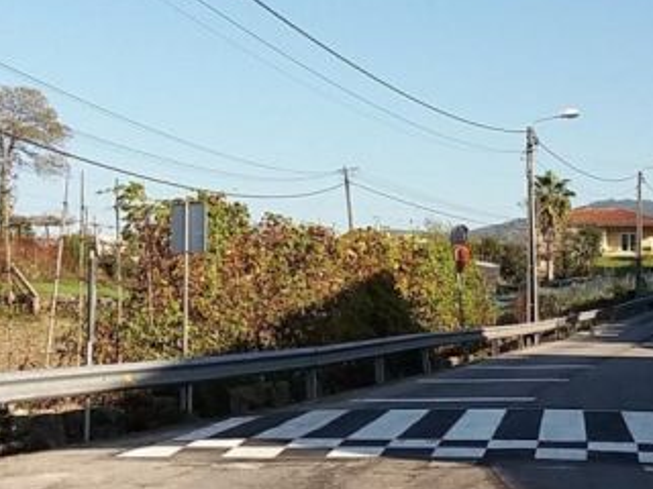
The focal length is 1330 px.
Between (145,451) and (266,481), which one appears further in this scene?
(145,451)

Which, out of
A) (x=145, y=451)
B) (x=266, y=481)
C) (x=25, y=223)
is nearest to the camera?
(x=266, y=481)

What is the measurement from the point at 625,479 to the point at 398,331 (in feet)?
54.8

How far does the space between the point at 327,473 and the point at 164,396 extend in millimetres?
6410

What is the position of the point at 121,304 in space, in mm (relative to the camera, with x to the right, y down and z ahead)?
(-2882, 881, 19768)

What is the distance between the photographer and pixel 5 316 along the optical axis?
2205 cm

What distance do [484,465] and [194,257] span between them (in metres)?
8.63

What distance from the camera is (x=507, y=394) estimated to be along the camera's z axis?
2055 cm

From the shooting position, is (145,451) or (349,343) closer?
(145,451)

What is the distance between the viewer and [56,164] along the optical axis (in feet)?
183

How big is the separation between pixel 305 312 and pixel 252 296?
183 cm

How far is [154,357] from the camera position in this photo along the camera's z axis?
19667 mm

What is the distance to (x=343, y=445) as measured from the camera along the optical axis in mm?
14492

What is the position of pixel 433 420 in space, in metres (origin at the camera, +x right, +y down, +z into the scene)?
(1.33, 2.22, 16.69)

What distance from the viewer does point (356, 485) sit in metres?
11.5

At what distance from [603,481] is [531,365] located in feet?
55.4

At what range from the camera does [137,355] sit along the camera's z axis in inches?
769

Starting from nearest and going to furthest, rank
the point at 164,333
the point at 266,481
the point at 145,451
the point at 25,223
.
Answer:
the point at 266,481, the point at 145,451, the point at 164,333, the point at 25,223

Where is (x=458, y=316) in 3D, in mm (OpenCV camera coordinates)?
(3328, 1832, 33874)

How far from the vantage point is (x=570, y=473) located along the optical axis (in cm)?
1203

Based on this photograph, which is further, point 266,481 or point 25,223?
point 25,223

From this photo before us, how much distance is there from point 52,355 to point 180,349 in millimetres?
2490

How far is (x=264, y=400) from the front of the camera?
66.9 ft
